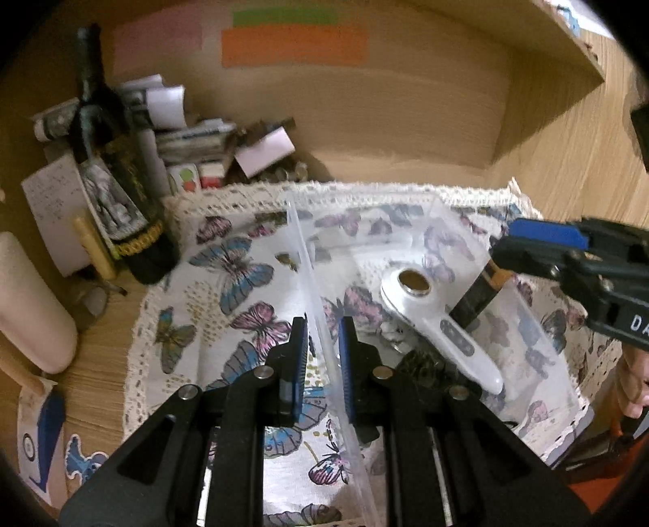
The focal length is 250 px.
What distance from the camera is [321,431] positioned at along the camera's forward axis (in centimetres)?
14.5

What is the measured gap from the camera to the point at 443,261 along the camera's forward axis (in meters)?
0.276

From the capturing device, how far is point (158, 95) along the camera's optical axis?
16.3cm

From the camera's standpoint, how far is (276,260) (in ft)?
0.861

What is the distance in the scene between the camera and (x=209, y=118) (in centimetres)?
29.3

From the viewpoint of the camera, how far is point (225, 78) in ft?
0.848

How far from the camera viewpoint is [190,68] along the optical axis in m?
0.230

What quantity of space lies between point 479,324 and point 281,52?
0.416 metres

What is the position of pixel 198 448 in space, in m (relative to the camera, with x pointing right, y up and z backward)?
(-0.036, -0.054, -0.050)

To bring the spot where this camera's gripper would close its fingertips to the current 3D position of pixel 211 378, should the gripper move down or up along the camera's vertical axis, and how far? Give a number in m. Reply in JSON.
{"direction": "down", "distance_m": 0.056}

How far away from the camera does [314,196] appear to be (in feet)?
0.729

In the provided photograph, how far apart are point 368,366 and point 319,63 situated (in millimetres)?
371

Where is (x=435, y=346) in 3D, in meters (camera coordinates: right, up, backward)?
(0.092, -0.070, -0.183)

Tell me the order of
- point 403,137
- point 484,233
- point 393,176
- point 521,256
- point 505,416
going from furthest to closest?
point 393,176 → point 403,137 → point 484,233 → point 505,416 → point 521,256

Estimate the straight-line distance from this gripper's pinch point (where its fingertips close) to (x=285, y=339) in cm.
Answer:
7.9

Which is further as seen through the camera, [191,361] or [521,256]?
[191,361]

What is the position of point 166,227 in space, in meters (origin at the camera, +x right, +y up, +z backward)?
(-0.181, 0.039, -0.244)

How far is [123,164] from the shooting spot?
6.03 inches

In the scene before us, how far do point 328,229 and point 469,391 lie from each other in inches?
8.53

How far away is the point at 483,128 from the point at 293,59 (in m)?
0.379

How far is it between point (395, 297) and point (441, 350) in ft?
0.196

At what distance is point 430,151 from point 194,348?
1.540ft

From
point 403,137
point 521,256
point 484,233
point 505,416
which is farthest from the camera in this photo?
point 403,137

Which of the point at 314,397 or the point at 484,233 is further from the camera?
the point at 484,233

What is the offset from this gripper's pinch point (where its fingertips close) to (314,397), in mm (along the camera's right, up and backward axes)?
(-7, -65, -33)

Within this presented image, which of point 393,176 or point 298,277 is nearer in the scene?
point 298,277

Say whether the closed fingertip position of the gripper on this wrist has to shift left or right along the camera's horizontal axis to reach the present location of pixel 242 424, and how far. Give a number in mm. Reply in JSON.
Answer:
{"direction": "left", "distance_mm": 23}
